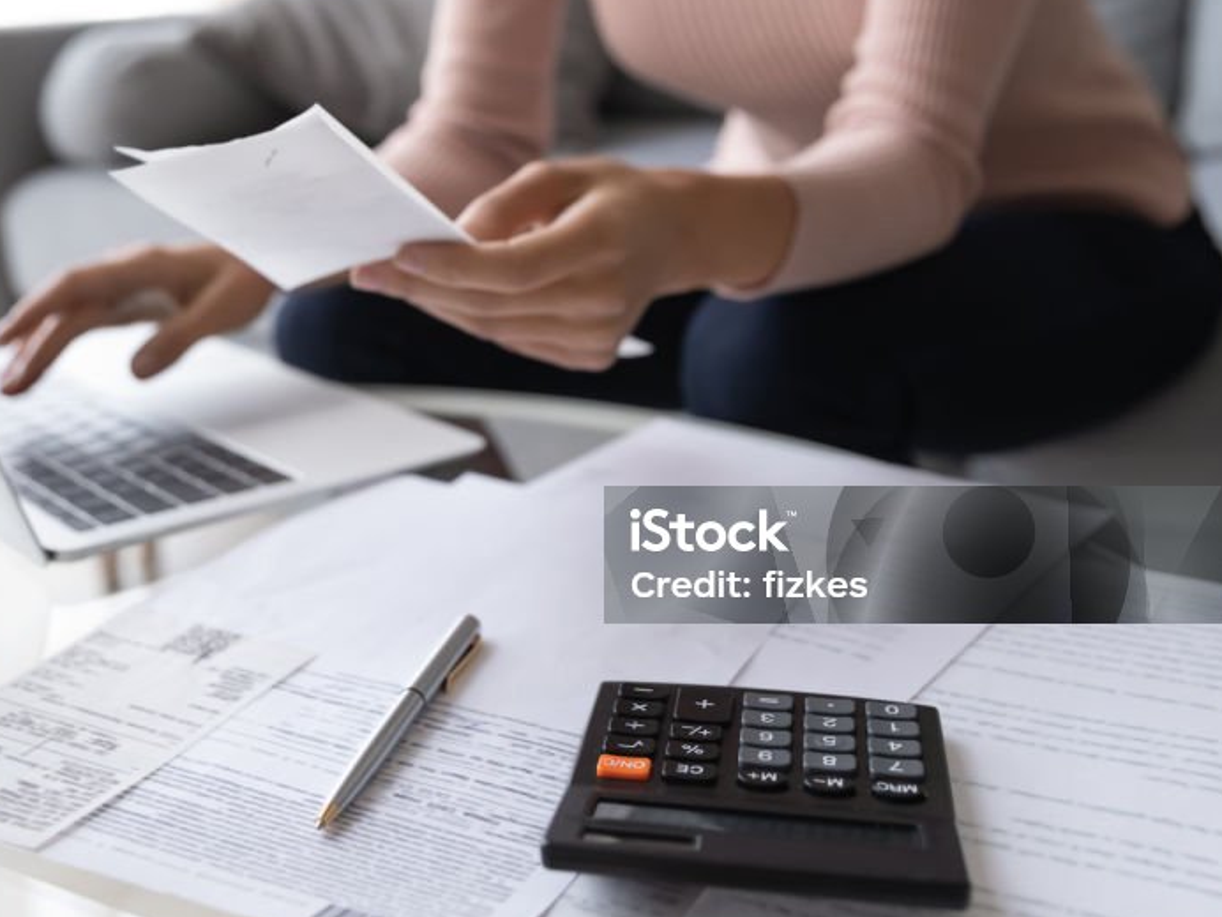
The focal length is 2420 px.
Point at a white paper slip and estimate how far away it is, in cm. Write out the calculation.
Position in the image: (297, 200)
Edges: (117, 149), (652, 348)
Apparent size = √((652 − 117)² + (348 − 149)²) = 571 px
Real size ≈ 20.3 cm
Distance from the camera = focal length × real size / apparent size = 2420 × 20.3 / 571 = 86.0 cm
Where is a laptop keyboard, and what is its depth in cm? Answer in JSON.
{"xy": [108, 456], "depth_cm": 103.4}
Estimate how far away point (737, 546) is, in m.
0.88
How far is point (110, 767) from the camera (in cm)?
78.2
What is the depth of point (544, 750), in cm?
77.9
